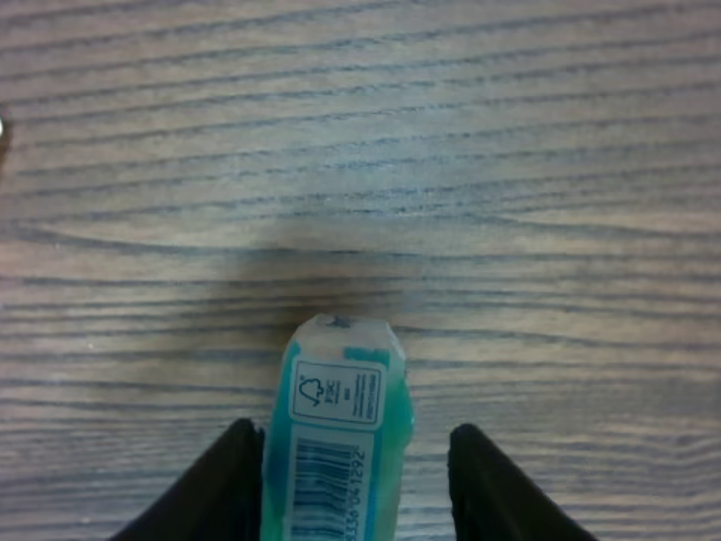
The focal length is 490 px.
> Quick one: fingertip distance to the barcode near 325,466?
1.3 cm
